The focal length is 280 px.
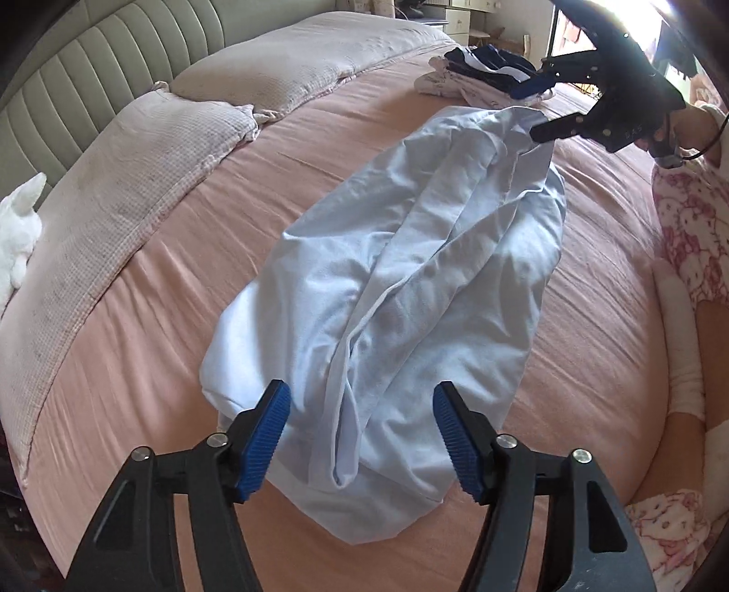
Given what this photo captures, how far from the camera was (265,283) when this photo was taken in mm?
161

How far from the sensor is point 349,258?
166mm

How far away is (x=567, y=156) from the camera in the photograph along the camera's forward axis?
0.26 meters

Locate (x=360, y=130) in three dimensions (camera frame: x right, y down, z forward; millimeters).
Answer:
(0, -217, 287)

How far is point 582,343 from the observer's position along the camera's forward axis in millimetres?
166

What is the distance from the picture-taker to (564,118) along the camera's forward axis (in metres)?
0.14

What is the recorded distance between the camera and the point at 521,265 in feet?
0.54

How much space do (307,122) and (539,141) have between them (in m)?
0.28

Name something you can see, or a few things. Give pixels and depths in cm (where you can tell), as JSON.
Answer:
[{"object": "salmon-pink sheet", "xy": [151, 318], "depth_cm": 20.9}, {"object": "padded grey-green headboard", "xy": [68, 91]}, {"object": "pale blue cotton shirt", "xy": [401, 283], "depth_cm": 15.3}]

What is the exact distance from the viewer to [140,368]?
0.620 ft

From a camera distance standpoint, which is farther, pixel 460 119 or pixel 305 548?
pixel 460 119

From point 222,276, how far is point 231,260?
1.6cm

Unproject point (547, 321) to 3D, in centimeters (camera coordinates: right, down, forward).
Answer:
(13.9, 0.6, 17.6)

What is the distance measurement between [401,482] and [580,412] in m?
0.14

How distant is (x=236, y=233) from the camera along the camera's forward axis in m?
0.23

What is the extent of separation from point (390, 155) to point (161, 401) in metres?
0.27

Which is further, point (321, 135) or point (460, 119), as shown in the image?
point (321, 135)

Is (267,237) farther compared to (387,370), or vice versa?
(267,237)
